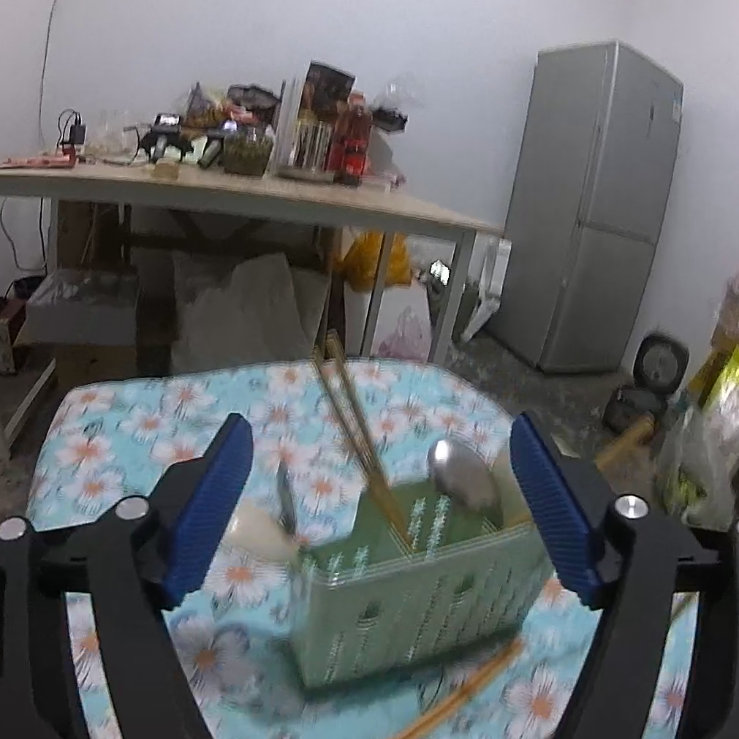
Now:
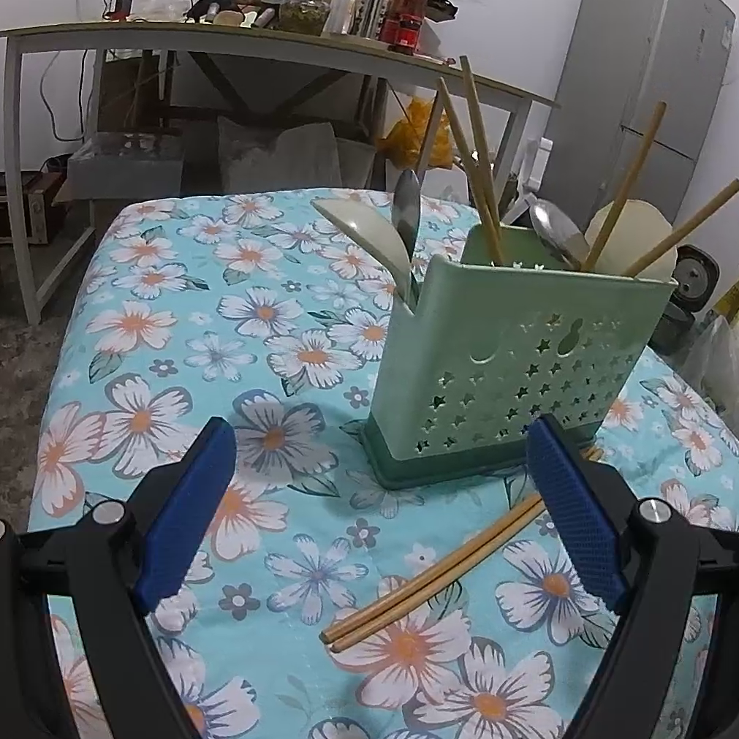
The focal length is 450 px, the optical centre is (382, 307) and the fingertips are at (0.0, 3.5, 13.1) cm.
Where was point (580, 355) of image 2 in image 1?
[480, 590]
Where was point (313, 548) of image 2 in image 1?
out of view
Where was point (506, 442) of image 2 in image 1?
[416, 659]
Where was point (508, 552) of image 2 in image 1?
out of view
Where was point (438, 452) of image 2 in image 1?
[347, 678]
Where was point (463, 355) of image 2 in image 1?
[344, 623]
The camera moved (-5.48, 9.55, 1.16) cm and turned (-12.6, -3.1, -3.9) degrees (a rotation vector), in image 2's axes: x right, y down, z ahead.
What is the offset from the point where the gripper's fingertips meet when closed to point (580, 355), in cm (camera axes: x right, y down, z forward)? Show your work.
Same point in image 1: (480, 590)
Lens distortion: too large to triangulate
Depth by eye ≈ 24.8 cm
Right of the camera ≈ 11.8 cm
Down from the camera ≈ 2.9 cm
From the fingertips = (right, down, depth) - fingertips = (11.8, 2.9, 24.8) - (0.0, 3.5, 13.1) = (11.8, -0.6, 11.7) cm
Between the fingers? no
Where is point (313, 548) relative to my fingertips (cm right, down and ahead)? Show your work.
Same point in image 1: out of view, so can't triangulate
Depth by eye ≈ 19.9 cm
Right of the camera ≈ -3.4 cm
Down from the camera ≈ 12.0 cm
From the fingertips = (right, down, depth) - fingertips = (-3.4, 12.0, 19.9) - (0.0, 3.5, 13.1) = (-3.4, 8.5, 6.8) cm
Between the fingers? no
